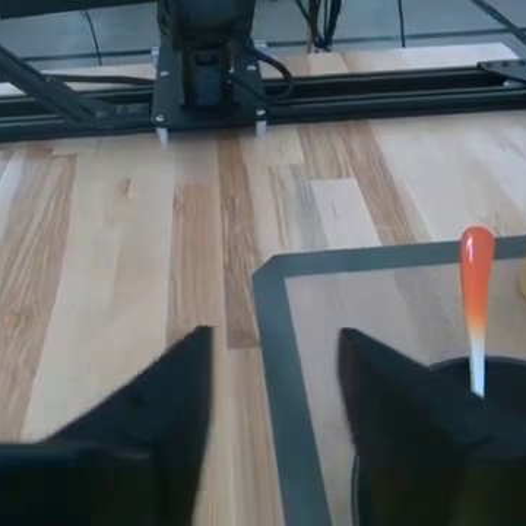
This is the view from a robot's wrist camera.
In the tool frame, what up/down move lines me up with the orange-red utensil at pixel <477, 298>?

Down by 39 mm.

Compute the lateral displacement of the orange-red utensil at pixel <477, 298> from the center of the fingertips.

Right by 108 mm.

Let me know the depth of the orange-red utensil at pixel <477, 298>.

About 228 mm.

